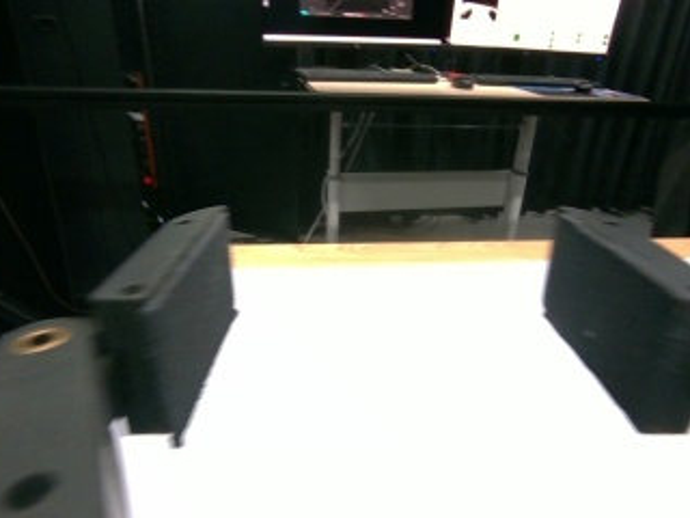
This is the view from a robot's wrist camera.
[request] Tell me how far into the scene pixel [24, 106] sits, measured from the camera.
[a] 1.01 m
[b] 0.63 m
[c] 1.64 m
[d] 2.64 m
[reply] a
[request] Between pixel [294, 424] and pixel [24, 106], what's the distance?
[a] 6.04 m
[b] 1.90 m
[c] 3.39 m
[d] 1.07 m
[reply] d
[request] Which has the lower depth value, pixel [402, 59] or pixel [561, 167]?
[a] pixel [561, 167]
[b] pixel [402, 59]
[reply] b
